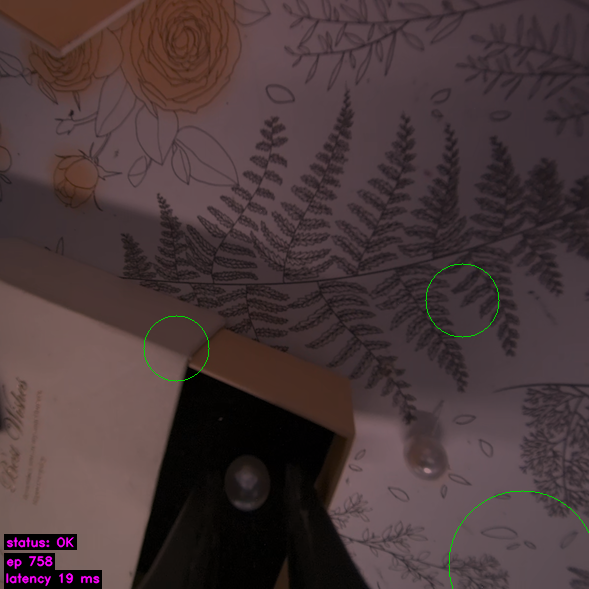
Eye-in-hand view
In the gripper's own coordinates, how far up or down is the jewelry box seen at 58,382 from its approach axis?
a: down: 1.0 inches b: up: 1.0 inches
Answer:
b
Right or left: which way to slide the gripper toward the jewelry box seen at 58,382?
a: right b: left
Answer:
b
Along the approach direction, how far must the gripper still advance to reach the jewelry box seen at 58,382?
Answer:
0.5 inches
